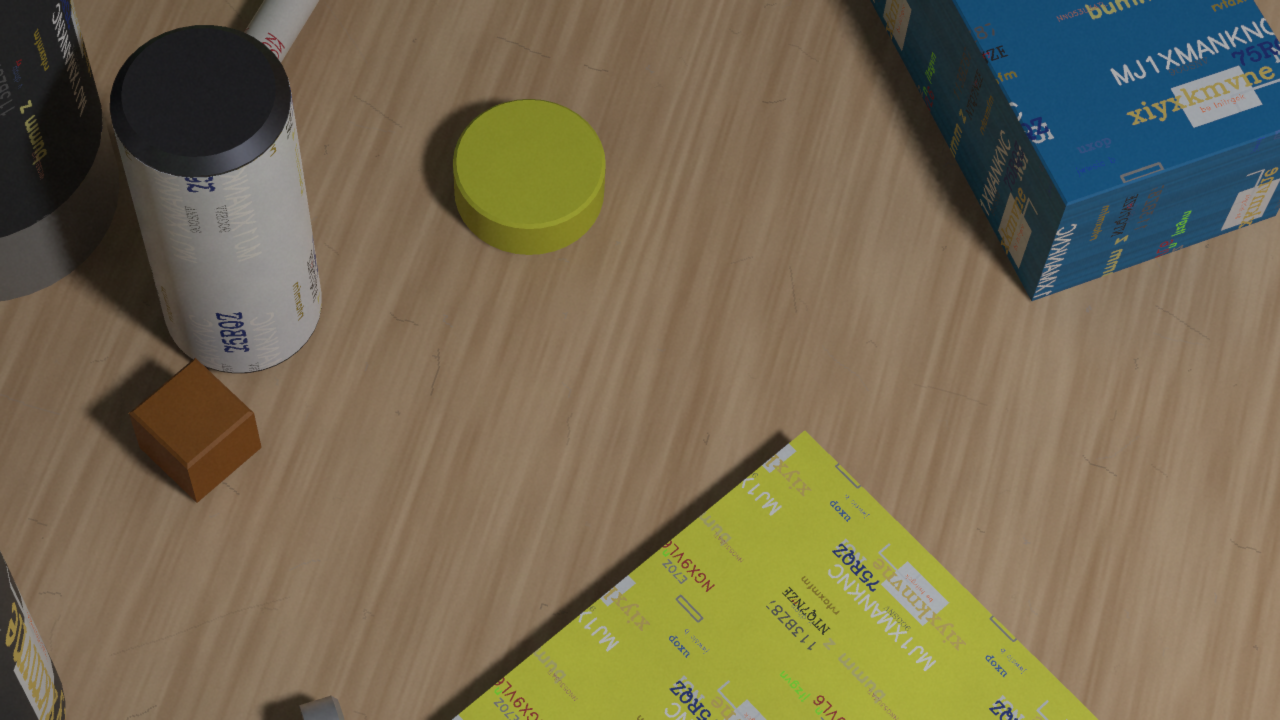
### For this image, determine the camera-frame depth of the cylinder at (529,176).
873 mm

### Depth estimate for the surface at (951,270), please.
886 mm

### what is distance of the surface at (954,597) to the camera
814 mm

